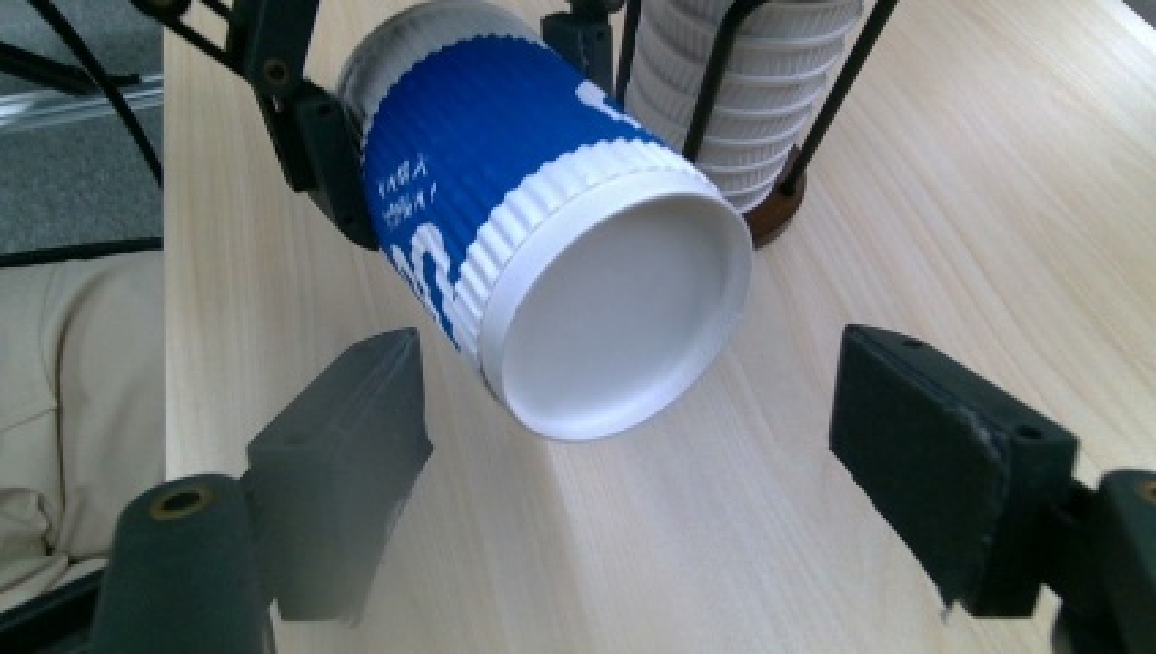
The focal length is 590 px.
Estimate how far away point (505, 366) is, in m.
0.102
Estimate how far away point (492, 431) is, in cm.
23.6
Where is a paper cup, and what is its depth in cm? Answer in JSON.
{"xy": [568, 243], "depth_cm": 9.3}
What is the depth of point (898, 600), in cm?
21.4
